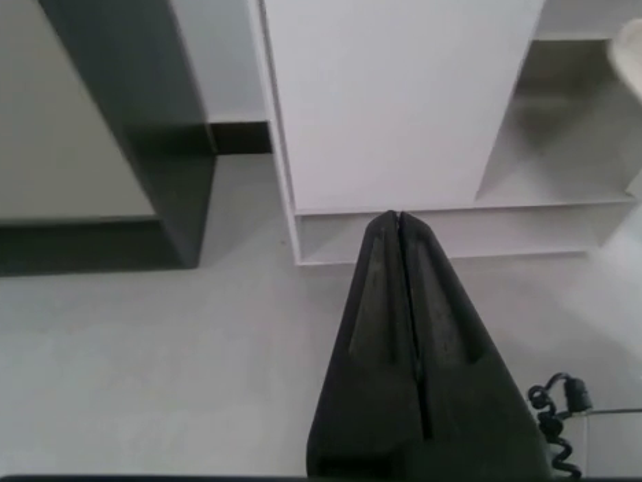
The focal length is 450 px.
The point at (72, 176) or the point at (40, 312): which one is farther away from the camera?
=> The point at (40, 312).
Depth estimate for the point at (24, 404), please. No need to be exact.
=> 60cm.
Depth reading at the point at (50, 426)? No need to be exact.
=> 58cm.
For my depth test, please say which of the point at (409, 177) and the point at (394, 58) is the farther object.
=> The point at (409, 177).
Could you check if the point at (44, 333) is closer to the camera than 100cm? (yes/no)
=> Yes.
